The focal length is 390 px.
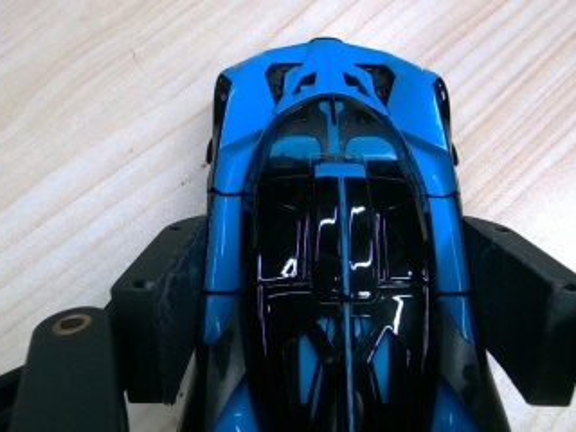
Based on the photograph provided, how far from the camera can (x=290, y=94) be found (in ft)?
0.319

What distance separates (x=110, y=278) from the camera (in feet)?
0.407

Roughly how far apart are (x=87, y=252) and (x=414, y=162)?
104mm

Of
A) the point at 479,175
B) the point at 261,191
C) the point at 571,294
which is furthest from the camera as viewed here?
the point at 479,175

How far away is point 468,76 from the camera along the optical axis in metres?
0.138

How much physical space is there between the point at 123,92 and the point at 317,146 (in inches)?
3.57

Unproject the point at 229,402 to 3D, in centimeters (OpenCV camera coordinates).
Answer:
(-1.0, 3.4, 7.0)

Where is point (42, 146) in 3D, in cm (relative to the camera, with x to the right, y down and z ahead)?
(-8.6, -2.4, 13.9)

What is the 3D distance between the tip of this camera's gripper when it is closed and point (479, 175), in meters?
0.057

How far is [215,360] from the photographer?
0.244 ft

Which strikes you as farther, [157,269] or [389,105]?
[389,105]

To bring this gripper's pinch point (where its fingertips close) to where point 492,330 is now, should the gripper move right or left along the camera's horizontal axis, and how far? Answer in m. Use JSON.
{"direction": "right", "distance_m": 0.029}

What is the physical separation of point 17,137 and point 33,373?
0.118 m

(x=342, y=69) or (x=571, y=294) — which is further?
(x=342, y=69)

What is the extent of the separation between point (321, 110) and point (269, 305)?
0.048 m

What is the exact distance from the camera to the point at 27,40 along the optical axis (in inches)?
5.99

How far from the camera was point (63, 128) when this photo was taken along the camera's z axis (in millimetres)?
140

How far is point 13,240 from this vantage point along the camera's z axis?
12.9 cm

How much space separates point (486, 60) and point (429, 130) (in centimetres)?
7.2

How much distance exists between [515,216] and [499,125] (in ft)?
0.109

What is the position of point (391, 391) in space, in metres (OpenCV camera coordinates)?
(0.019, 0.031, 0.069)

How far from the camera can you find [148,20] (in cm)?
15.2

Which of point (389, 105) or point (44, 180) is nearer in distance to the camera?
point (389, 105)

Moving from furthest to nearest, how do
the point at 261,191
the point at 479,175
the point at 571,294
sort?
the point at 479,175
the point at 261,191
the point at 571,294

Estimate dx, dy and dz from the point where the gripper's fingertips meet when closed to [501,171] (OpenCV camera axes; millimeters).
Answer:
(58, -22, 14)

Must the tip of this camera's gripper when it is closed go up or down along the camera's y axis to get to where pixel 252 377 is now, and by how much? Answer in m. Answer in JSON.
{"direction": "down", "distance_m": 0.022}

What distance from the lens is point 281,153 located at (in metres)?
0.089
